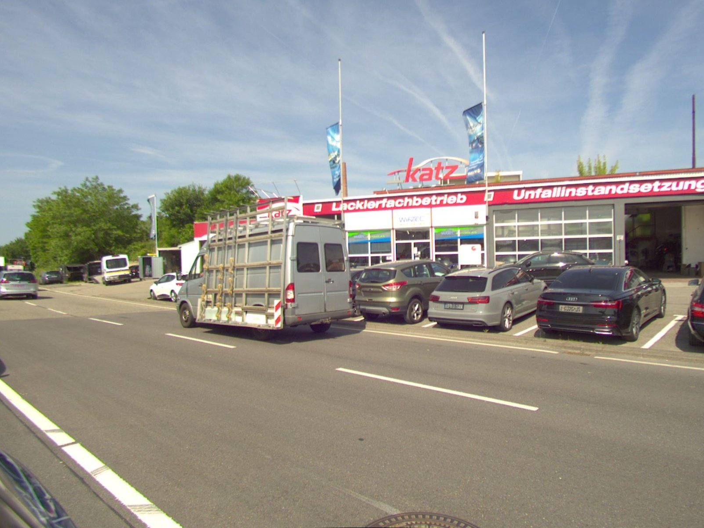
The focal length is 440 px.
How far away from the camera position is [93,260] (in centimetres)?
5794

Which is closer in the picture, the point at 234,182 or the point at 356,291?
the point at 356,291

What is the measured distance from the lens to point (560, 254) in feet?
60.3

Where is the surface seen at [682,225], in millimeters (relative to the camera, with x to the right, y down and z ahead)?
(19920, -2236, 25480)

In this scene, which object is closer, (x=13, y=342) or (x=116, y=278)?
(x=13, y=342)

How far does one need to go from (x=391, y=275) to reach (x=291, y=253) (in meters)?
3.80

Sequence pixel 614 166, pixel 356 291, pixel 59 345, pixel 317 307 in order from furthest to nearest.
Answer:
pixel 614 166, pixel 59 345, pixel 356 291, pixel 317 307

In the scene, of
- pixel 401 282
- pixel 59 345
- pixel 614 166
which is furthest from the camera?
pixel 614 166

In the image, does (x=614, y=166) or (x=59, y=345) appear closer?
(x=59, y=345)

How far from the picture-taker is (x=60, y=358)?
797 centimetres

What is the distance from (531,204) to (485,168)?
2.71 metres

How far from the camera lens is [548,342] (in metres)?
8.44

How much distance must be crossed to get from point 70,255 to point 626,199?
61.6 metres

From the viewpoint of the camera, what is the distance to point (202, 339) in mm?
10062

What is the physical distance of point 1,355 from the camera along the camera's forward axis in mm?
8434

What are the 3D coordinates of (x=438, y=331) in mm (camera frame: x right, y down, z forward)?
(2047, 1541, 10276)

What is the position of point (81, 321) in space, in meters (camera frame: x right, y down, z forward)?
(-8.74, 1.81, 14.67)

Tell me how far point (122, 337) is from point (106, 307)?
1174 centimetres

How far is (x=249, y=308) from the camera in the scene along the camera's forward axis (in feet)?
32.6

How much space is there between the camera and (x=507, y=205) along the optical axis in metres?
20.8

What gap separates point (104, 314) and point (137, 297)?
993 centimetres

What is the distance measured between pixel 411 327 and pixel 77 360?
23.0 ft

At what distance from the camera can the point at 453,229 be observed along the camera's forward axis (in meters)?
21.8
